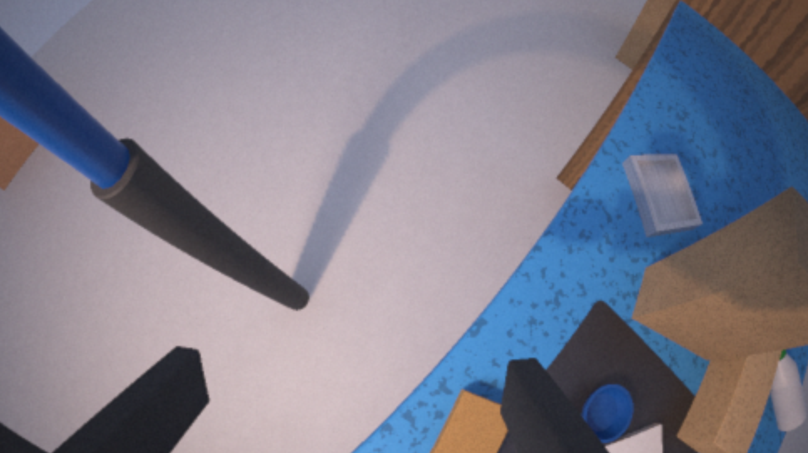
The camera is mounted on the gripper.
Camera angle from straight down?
21 deg
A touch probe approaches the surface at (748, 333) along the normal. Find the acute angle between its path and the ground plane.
0 deg
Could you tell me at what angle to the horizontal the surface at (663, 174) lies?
1 deg
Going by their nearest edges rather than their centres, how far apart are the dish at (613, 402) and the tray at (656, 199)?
16.7 centimeters
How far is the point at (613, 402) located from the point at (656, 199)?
23.1 centimeters
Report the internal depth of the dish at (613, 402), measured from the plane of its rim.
1.5 centimeters
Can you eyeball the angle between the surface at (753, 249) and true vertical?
0 deg
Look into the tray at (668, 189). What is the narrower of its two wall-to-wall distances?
6.8 centimeters
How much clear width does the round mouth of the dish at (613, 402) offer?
4.9 centimeters
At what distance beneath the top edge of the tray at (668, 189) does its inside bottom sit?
1.2 centimeters
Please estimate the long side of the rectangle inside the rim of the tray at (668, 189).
7.9 centimeters
